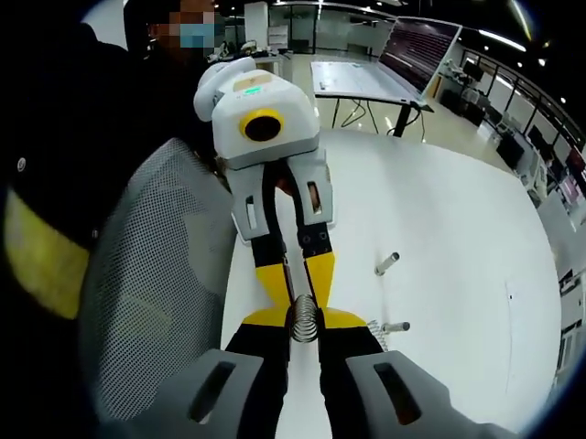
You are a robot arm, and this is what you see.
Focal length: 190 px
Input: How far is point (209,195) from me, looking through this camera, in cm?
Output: I'd estimate 27.0 cm.
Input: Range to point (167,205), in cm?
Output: It's about 20.2 cm away.
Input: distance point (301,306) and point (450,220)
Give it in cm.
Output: I get 38.1 cm.
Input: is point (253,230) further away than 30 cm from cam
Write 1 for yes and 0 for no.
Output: 0
